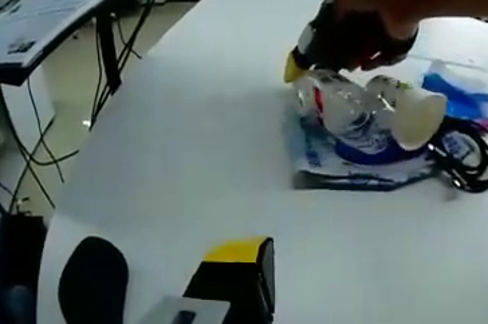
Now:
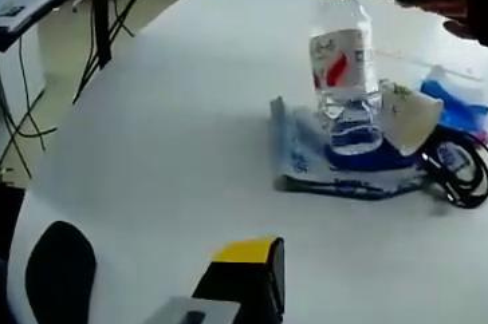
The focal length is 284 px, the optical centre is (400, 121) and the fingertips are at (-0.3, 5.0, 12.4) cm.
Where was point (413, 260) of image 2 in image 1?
[422, 246]
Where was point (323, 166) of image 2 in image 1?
[337, 162]
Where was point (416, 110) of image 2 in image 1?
[418, 103]
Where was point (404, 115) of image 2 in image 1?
[406, 111]
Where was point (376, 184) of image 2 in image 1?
[386, 175]
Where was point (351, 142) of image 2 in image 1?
[361, 138]
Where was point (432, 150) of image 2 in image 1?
[438, 140]
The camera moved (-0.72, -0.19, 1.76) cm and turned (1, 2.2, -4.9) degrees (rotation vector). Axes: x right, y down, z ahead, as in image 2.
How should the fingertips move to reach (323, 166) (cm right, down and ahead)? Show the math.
In image 1: (337, 162)
Lens distortion: small
With the camera's turn undone = (337, 162) rotated by (-1, -2.2, 4.9) degrees = (322, 161)
Shift in y = 161 - 166 = -5 px, too small to triangulate
Depth ≈ 25.6 cm
Right of the camera ≈ -7.2 cm
Down from the camera ≈ 4.2 cm
From the fingertips = (right, down, depth) - fingertips = (-7.2, 4.2, 25.6) - (-0.3, 5.0, 12.4) = (-6.9, -0.8, 13.2) cm
Between the fingers? no
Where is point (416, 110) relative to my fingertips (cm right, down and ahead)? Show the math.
In image 1: (418, 103)
Lens distortion: small
With the camera's turn undone = (418, 103) rotated by (-1, -2.2, 4.9) degrees = (408, 109)
Shift in x = 408 - 416 = -8 px, too small to triangulate
Depth ≈ 28.5 cm
Right of the camera = (x - centre x) × depth / focal length = (416 - 400) × 28.5 / 284 = 1.6 cm
Down from the camera = (y - centre y) × depth / focal length = (110 - 121) × 28.5 / 284 = -1.1 cm
From the fingertips = (right, down, depth) - fingertips = (1.6, -1.1, 28.5) - (-0.3, 5.0, 12.4) = (1.9, -6.1, 16.1) cm
Between the fingers? no
